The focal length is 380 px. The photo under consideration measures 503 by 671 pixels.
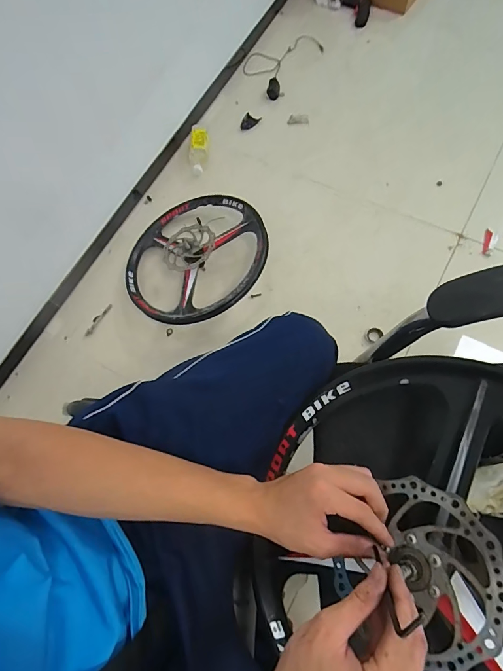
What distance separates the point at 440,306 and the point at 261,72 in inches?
52.37

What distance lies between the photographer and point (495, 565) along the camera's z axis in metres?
0.300

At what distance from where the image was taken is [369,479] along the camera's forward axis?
35.0 centimetres

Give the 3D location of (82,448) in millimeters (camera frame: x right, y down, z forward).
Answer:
(-150, 101, 334)

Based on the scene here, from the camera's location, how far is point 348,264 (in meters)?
1.061

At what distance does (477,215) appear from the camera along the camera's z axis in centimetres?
112.1

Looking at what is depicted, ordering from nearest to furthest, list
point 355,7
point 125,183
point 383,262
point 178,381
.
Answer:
1. point 178,381
2. point 383,262
3. point 125,183
4. point 355,7

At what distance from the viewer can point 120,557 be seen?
0.386 m

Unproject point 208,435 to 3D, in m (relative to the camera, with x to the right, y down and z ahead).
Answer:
(-0.050, 0.118, 0.439)

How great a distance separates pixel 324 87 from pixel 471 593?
1467mm

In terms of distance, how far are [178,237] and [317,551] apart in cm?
89.6

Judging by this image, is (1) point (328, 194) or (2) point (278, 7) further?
(2) point (278, 7)

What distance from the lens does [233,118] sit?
1277 mm

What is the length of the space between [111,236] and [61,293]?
0.229 metres

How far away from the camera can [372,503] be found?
0.343 meters

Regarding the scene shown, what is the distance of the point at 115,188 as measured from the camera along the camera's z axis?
1103 mm

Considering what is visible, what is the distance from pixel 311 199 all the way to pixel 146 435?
0.943 meters

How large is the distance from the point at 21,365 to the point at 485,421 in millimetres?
1091

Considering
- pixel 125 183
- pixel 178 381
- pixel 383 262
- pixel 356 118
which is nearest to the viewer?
pixel 178 381

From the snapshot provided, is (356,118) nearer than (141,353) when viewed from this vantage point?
No

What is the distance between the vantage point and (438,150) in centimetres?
118.7

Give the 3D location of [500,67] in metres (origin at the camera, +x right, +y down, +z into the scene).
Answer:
(0.850, -0.914, 1.292)

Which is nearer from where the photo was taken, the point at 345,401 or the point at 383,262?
the point at 345,401
